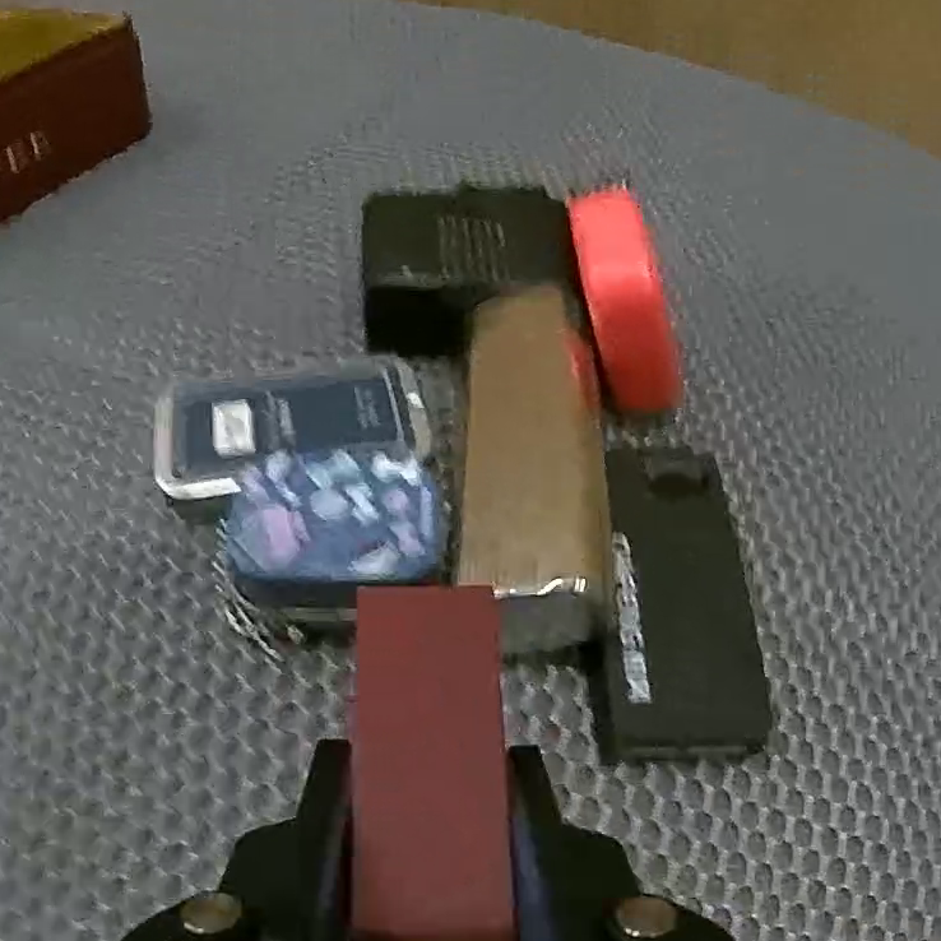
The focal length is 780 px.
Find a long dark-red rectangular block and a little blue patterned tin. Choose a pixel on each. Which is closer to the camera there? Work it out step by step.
Long dark-red rectangular block: pixel (429, 797), depth ≈ 10.4 cm
Little blue patterned tin: pixel (333, 525), depth ≈ 14.2 cm
Comparison: 10.4 < 14.2
Closer to the camera: long dark-red rectangular block
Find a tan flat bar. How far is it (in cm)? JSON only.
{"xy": [531, 453], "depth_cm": 15.0}
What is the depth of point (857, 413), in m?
0.192
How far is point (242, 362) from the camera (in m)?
0.189
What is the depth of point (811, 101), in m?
0.316
